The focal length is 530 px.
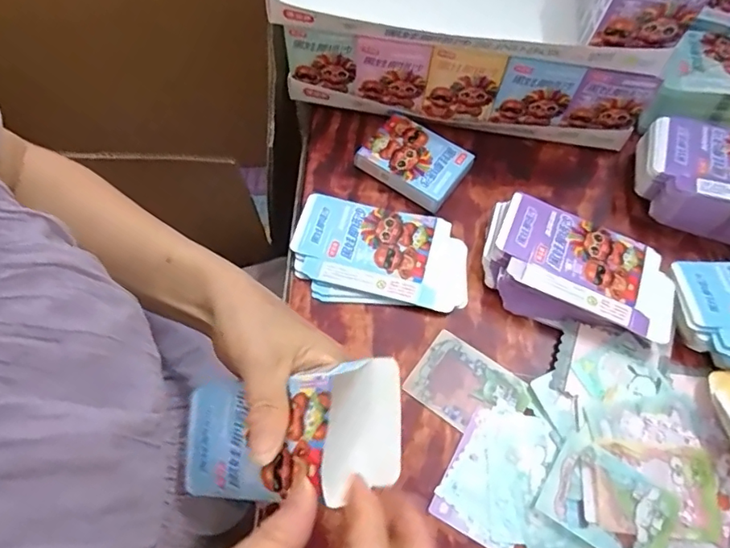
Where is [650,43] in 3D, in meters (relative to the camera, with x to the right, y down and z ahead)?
(0.224, -0.181, 0.418)

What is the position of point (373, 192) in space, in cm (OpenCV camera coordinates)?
(0.8, -7.8, 50.8)

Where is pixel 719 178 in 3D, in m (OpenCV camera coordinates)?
(0.300, -0.081, 0.451)

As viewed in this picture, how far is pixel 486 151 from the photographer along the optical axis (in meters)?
0.537

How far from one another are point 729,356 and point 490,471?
203 mm

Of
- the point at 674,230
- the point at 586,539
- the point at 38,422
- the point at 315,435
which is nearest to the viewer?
the point at 38,422

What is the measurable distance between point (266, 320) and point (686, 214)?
38.2 cm

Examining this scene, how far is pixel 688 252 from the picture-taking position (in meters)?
0.473

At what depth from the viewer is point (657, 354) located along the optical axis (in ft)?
1.427

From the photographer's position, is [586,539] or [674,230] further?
[674,230]

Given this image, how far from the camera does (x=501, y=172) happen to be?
520mm

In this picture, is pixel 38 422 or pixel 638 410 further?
pixel 638 410

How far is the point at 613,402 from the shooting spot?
40.9 centimetres

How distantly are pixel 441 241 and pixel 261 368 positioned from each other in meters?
0.237

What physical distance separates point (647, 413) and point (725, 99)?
1.021ft

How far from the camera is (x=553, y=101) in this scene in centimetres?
48.7

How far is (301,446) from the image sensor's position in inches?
11.00

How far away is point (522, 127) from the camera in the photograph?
0.516m

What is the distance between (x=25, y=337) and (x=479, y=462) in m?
0.309

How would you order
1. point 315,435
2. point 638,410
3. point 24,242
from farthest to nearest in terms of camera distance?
point 638,410
point 315,435
point 24,242

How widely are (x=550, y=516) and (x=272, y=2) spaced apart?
0.449 m

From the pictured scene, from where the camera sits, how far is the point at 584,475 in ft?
1.275

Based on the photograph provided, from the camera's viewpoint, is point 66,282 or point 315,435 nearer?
point 66,282
